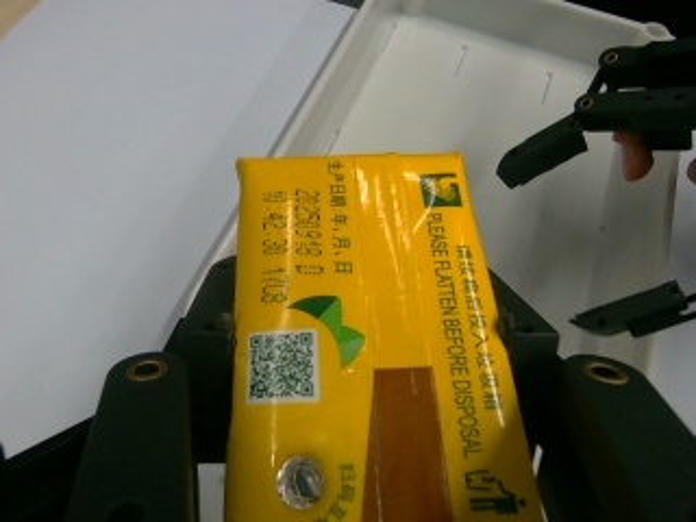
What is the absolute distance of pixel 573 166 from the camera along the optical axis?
32.4 cm

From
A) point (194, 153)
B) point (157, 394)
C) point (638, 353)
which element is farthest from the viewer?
point (194, 153)

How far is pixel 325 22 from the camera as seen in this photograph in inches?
14.22

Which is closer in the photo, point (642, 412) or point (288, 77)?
point (642, 412)

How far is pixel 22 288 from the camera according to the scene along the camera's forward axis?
0.242m

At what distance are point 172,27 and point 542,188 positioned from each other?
0.942ft

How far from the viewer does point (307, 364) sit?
76 millimetres

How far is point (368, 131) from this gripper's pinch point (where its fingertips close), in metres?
0.226

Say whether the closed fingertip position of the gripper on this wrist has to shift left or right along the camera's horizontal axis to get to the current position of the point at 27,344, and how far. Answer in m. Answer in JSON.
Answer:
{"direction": "left", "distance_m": 0.166}

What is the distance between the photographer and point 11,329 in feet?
0.761

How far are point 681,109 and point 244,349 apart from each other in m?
0.212

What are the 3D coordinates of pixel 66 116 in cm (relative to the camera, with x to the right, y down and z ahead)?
(-18.7, -9.6, 29.6)

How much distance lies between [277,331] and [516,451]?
0.041 meters

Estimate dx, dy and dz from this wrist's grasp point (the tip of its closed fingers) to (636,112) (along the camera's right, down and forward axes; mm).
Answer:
(123, -71, 98)

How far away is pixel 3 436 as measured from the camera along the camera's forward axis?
0.689ft

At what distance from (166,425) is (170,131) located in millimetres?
281

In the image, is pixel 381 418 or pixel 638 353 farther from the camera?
pixel 638 353

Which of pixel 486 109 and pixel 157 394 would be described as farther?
pixel 486 109

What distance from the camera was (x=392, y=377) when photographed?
0.249 feet

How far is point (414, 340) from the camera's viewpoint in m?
0.080

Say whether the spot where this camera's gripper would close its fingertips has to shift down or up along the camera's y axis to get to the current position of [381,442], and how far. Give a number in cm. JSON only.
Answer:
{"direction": "down", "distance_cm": 2.0}

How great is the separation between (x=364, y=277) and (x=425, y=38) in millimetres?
334

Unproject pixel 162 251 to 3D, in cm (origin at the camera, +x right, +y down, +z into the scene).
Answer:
(-10.7, -0.6, 26.3)

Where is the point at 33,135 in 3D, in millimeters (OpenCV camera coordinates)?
(-203, -81, 286)

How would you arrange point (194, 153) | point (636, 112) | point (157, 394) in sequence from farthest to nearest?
1. point (194, 153)
2. point (636, 112)
3. point (157, 394)

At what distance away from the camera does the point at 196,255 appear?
10.42 inches

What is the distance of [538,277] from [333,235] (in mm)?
229
